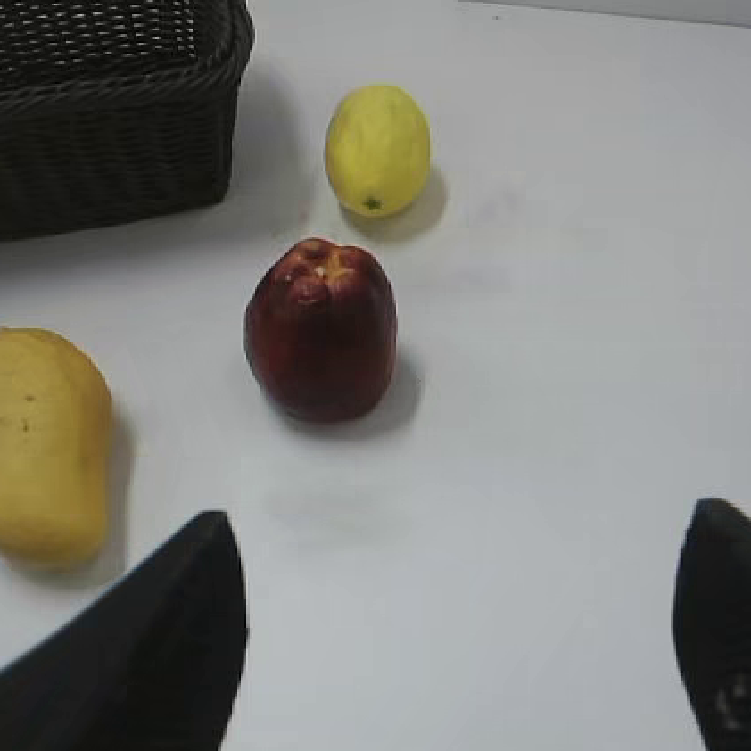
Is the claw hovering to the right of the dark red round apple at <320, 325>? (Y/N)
Y
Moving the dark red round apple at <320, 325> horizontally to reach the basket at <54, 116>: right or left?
left
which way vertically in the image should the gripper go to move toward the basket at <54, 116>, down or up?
up
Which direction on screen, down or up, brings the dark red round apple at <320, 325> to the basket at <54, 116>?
up
